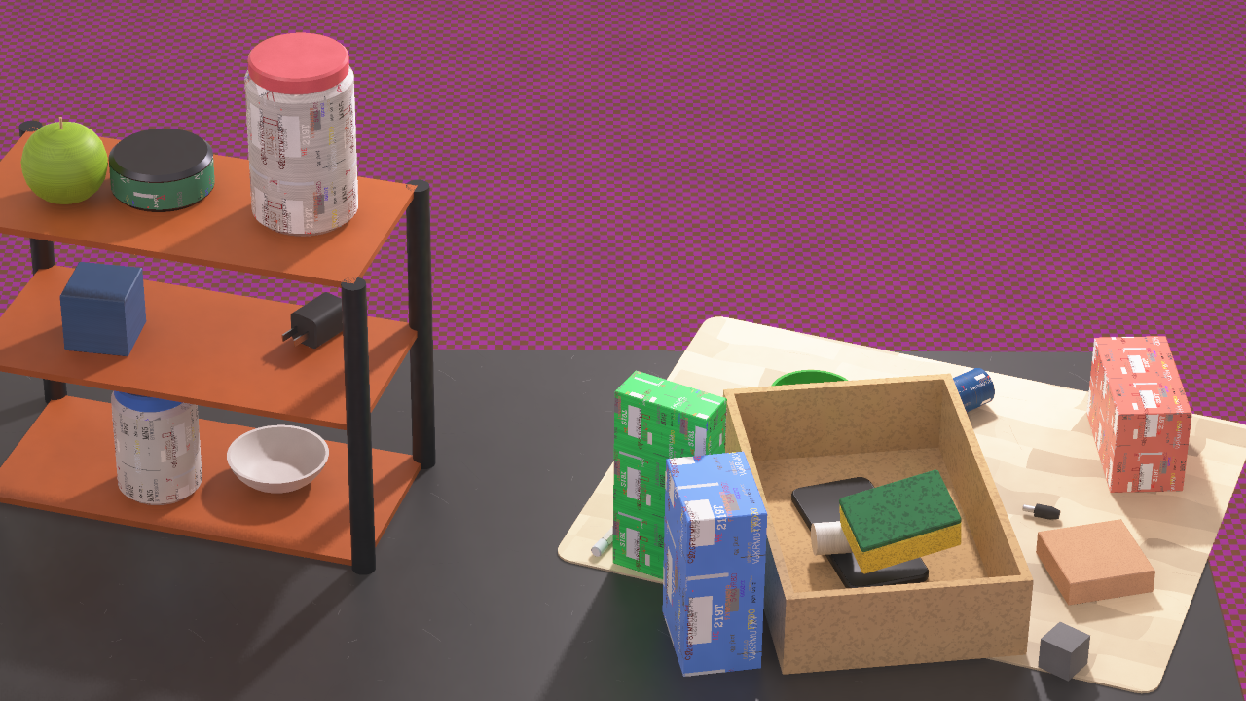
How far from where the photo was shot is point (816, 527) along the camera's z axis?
2.895 m

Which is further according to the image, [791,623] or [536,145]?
[536,145]

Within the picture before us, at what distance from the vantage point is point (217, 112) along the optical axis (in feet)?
17.195

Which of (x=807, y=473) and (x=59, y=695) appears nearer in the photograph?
(x=59, y=695)

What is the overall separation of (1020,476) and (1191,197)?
2.120 m

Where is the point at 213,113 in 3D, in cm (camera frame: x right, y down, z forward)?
(-61.4, -35.6, 523.8)

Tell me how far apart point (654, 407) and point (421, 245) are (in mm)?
254

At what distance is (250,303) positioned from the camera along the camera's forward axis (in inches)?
117.49

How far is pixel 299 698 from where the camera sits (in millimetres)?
2763

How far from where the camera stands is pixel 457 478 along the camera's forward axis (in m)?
3.018

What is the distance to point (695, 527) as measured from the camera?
8.895ft

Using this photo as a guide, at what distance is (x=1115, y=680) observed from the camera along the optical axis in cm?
279.1

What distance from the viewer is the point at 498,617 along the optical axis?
2.854 m

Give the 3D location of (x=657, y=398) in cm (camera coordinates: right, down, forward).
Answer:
(2.8, 3.9, 281.1)

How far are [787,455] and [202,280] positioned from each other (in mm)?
1955

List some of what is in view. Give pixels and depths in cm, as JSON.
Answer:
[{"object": "can", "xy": [162, 169], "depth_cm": 283.1}]

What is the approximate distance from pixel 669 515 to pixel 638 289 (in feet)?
6.761

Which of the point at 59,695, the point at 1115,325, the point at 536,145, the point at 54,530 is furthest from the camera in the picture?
the point at 536,145
